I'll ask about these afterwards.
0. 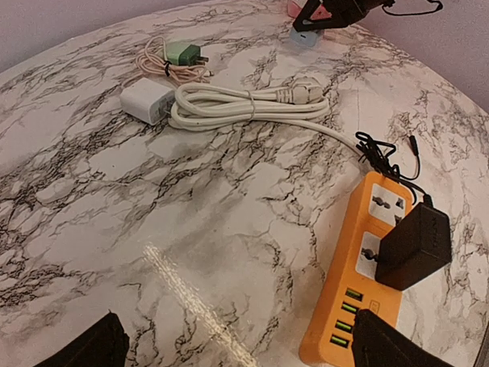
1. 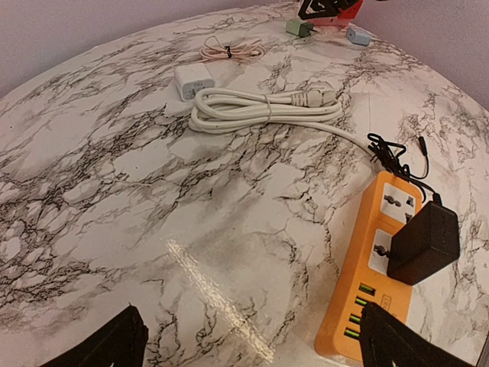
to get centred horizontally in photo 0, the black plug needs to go left.
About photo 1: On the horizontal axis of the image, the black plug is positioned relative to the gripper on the right.
